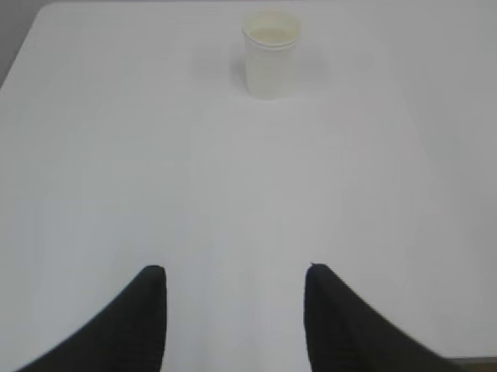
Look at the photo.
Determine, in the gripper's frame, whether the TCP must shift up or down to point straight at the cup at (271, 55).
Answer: Up.
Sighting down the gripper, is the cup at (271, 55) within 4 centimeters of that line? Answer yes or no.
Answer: No.
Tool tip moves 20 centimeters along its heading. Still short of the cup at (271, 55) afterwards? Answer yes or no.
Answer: Yes.
